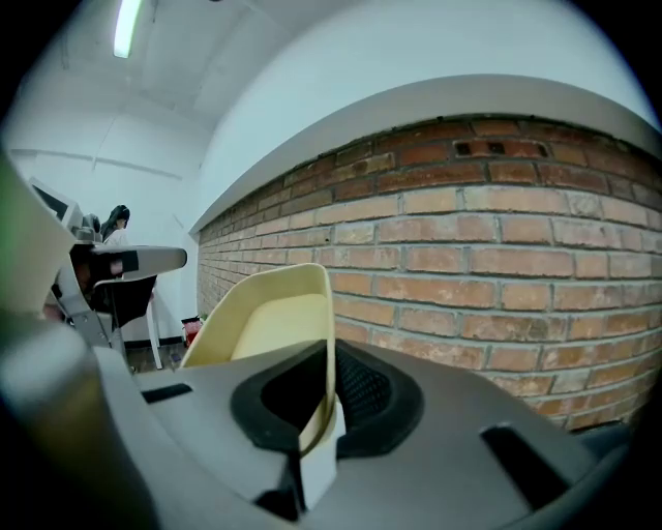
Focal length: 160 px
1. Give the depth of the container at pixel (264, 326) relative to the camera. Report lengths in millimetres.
158 mm.
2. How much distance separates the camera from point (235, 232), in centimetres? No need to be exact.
80 cm.
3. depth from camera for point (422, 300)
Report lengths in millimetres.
267 mm.
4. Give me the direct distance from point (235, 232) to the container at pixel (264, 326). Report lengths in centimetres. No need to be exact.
83 cm.
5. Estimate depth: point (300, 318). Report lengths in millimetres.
157 mm.
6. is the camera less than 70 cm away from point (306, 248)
Yes.
